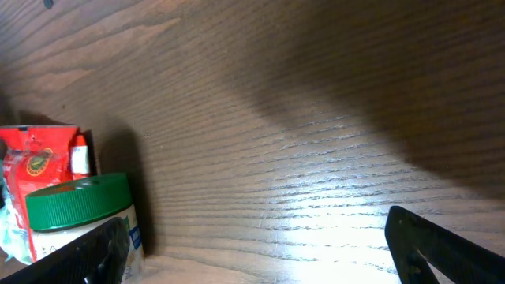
Prompt: Where along the depth axis is the jar, counting from the camera? I need it in millimeters. No need to be exact. Number only.
Response: 167

Prompt: Is the gripper to the left of the jar in the image? True or false?
Response: False.

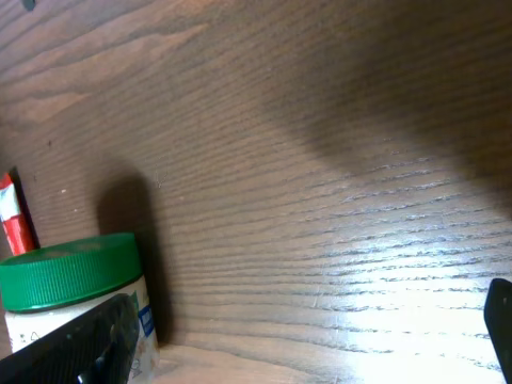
Prompt: Where along the depth axis is the jar, counting from the camera? I need it in millimeters. No need to be exact. Number only.
Response: 167

Prompt: Is the gripper to the left of the jar in the image? True or false?
Response: False.

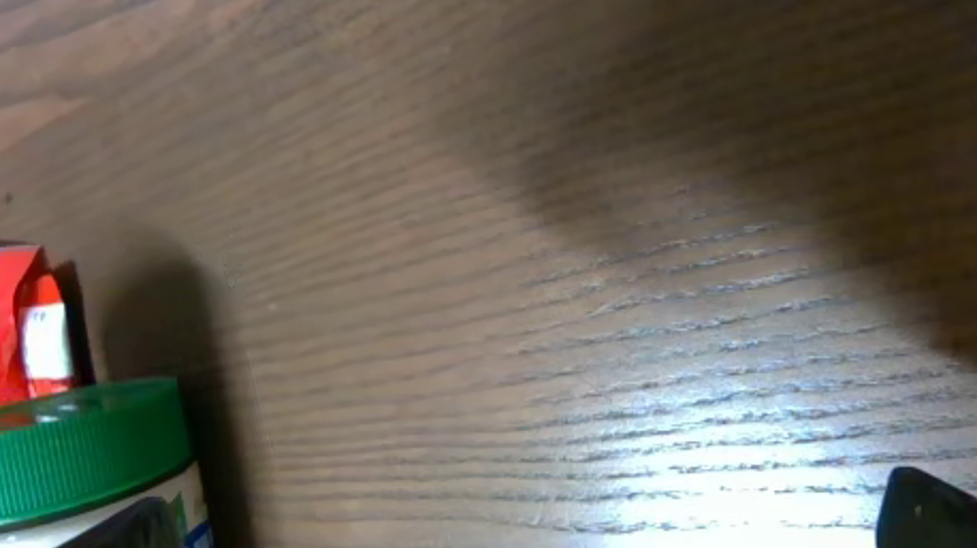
Prompt: Where along the depth axis is the jar, counting from the camera? I need it in millimeters. No need to be exact. Number only.
Response: 167

Prompt: Is the gripper to the left of the jar in the image? True or false?
Response: False.

